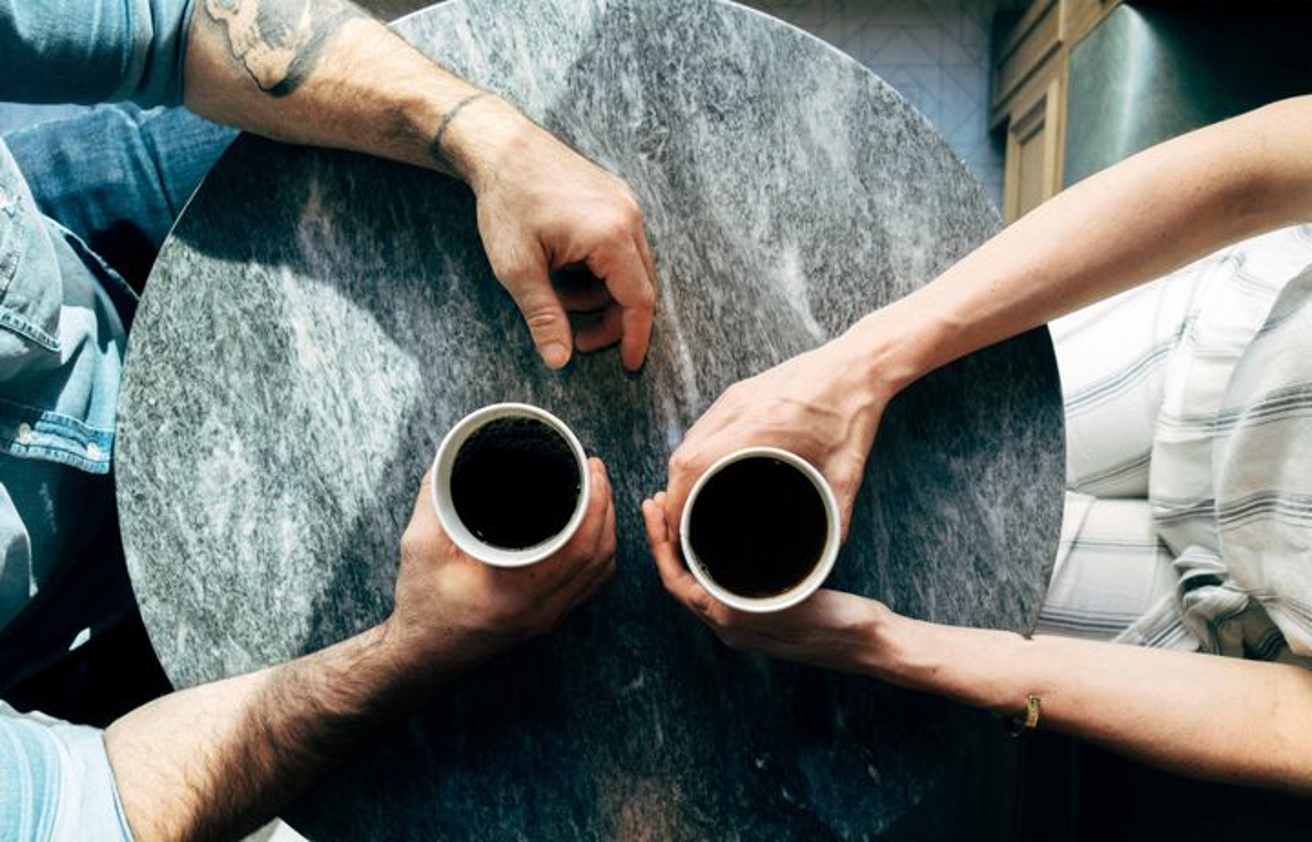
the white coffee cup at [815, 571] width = 0.085 m
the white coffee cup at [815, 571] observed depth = 0.572 m
